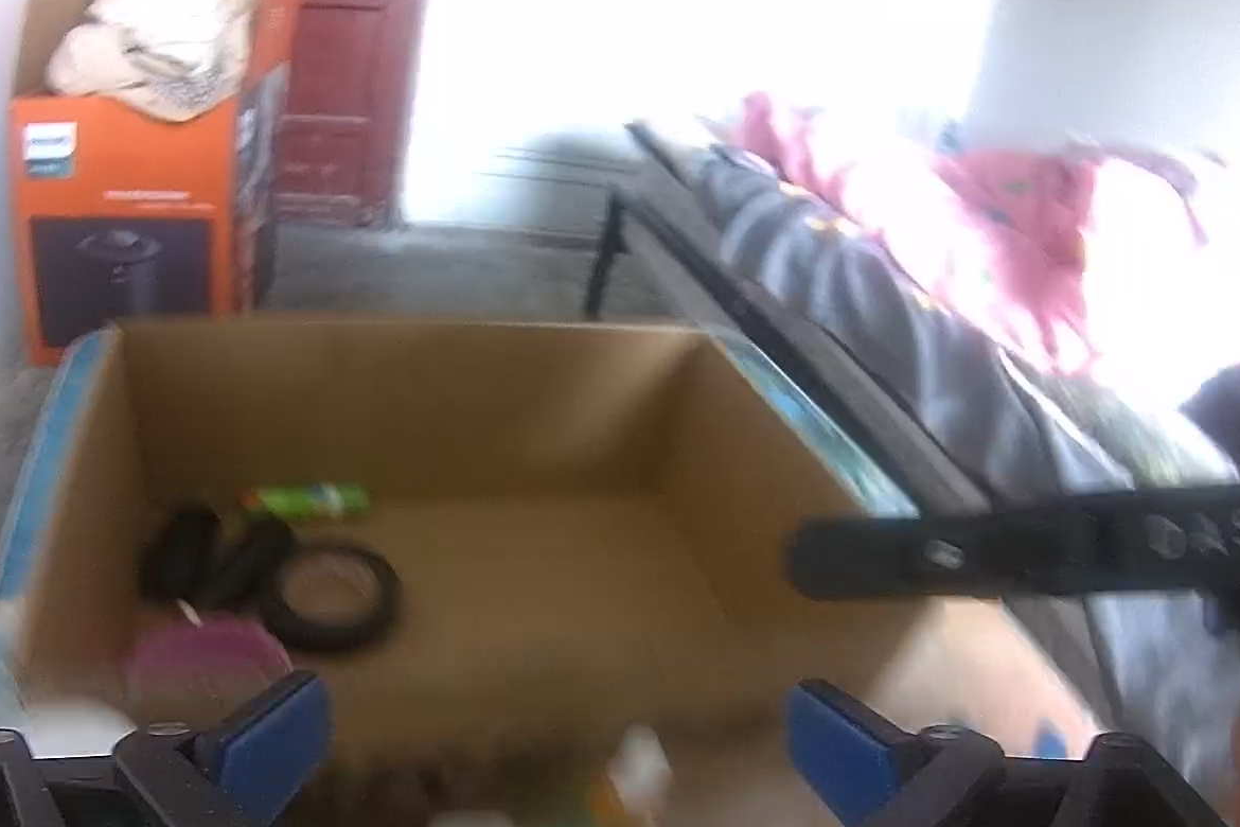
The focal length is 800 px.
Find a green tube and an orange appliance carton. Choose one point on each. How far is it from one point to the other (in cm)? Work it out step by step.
Green tube: at (308, 499), depth ≈ 39.1 cm
Orange appliance carton: at (134, 226), depth ≈ 111.8 cm
Gap across the image ≈ 72.6 cm
Depth gap = 111.8 - 39.1 = 72.7 cm
Distance = √(gap across the image² + depth gap²) = √(72.6² + 72.7²) = 102.7 cm
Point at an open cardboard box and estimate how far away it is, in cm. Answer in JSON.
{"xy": [695, 438], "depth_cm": 43.3}
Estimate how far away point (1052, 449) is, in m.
0.511
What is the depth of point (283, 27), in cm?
119.9
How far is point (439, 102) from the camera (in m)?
1.822
